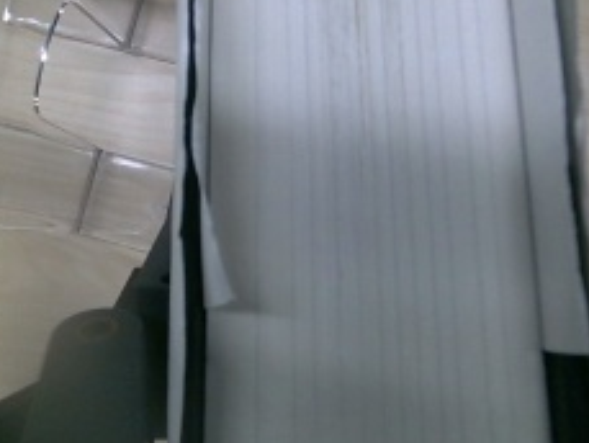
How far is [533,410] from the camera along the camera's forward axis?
0.222 feet

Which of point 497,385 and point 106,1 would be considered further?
point 106,1

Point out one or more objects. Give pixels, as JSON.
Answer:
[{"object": "organizer", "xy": [45, 112]}]

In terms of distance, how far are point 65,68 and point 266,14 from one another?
0.257 meters

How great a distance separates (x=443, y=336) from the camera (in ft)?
0.227

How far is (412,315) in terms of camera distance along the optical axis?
0.069 metres

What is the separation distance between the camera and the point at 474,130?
0.071 metres

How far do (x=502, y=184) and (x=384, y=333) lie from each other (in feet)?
0.078

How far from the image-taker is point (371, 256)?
0.230ft

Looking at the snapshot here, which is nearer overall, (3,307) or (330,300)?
(330,300)

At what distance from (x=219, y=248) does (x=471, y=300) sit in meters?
0.032

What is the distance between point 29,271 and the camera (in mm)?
297

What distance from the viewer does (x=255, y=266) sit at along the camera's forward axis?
2.77 inches

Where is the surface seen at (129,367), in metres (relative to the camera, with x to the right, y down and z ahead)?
(-0.020, 0.017, 0.067)

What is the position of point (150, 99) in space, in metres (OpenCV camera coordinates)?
(-0.077, -0.065, 0.293)

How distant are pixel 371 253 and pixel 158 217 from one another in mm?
236

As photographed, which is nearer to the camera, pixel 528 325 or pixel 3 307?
pixel 528 325

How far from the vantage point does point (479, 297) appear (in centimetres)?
6.9
